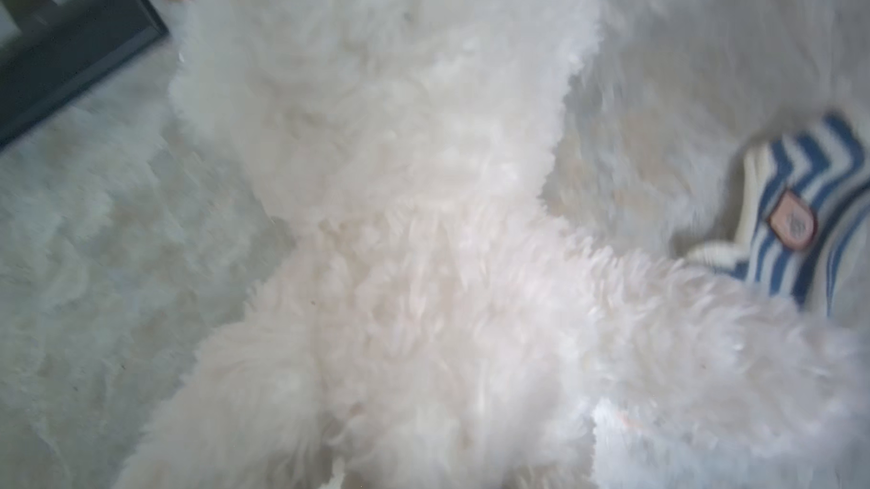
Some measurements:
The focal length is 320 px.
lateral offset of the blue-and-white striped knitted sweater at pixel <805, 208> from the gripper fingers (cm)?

24.6 cm to the right, approximately.

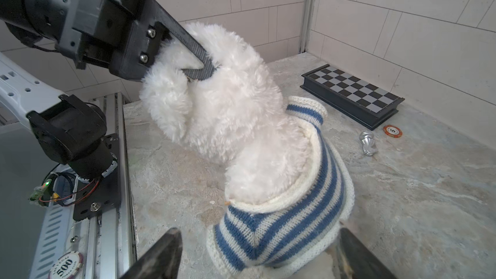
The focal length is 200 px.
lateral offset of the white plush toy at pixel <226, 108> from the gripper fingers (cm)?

2.1 cm to the left, approximately.

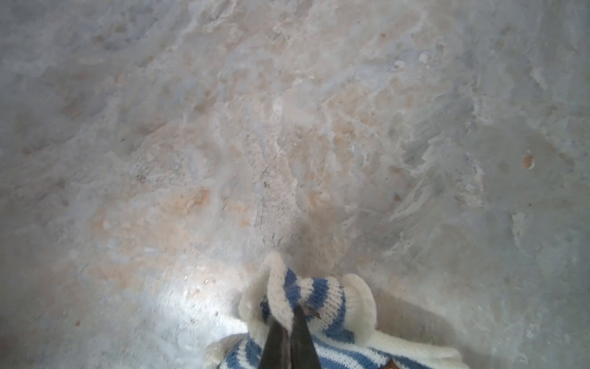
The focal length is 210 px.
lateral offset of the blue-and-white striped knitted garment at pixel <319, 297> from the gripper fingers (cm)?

1.9 cm to the right, approximately.

